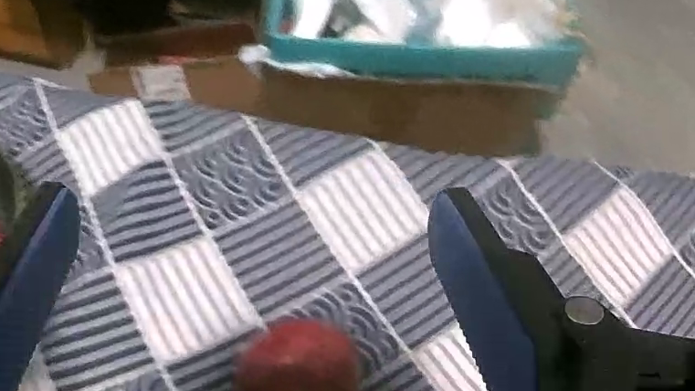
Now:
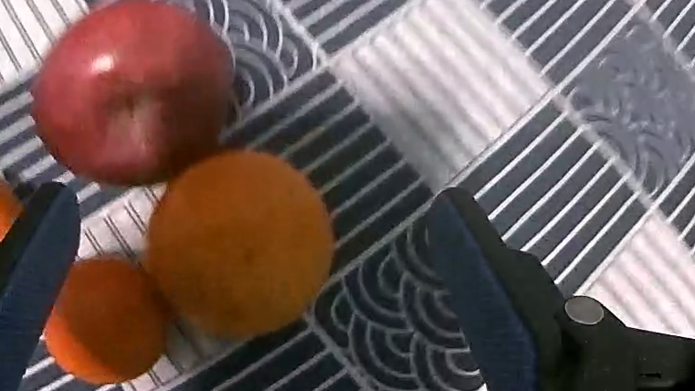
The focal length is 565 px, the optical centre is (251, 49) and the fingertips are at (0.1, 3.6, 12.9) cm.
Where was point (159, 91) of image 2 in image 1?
[322, 380]
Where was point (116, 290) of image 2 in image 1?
out of view
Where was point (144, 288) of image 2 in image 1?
out of view
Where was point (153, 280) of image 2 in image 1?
out of view
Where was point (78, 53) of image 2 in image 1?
[269, 352]
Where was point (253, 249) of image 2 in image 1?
out of view
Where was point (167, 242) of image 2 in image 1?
out of view
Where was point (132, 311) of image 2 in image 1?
out of view
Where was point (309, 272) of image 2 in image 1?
out of view
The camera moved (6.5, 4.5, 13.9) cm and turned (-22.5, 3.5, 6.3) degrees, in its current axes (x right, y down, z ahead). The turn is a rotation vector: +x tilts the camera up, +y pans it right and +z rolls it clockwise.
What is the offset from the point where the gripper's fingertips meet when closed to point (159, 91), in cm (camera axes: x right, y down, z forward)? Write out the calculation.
Same point in image 1: (322, 380)
Lens distortion: too large to triangulate
Depth by eye ≈ 18.0 cm
Right of the camera = (x − centre x) × depth / focal length = (159 − 251) × 18.0 / 565 = -2.9 cm
Down from the camera = (y − centre y) × depth / focal length = (91 − 49) × 18.0 / 565 = 1.3 cm
From the fingertips = (right, down, depth) − fingertips = (-2.9, 1.3, 18.0) − (0.1, 3.6, 12.9) = (-3.0, -2.3, 5.1) cm
If I closed now, would that point be between the fingertips? no
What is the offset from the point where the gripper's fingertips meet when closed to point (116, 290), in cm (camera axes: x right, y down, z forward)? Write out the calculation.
Same point in image 1: out of view, so can't triangulate
Depth by eye ≈ 17.1 cm
Right of the camera ≈ -4.5 cm
Down from the camera ≈ 8.0 cm
From the fingertips = (right, down, depth) − fingertips = (-4.5, 8.0, 17.1) − (0.1, 3.6, 12.9) = (-4.6, 4.4, 4.2) cm
If I closed now, would that point be between the fingertips? no
